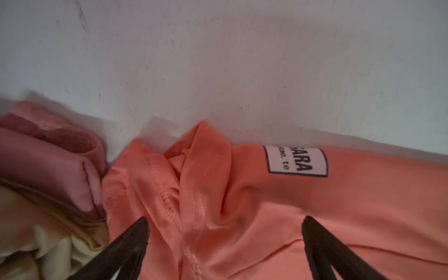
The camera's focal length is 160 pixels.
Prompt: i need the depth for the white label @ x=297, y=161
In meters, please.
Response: Around 0.095 m.

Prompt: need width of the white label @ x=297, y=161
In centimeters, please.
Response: Around 1.6 cm.

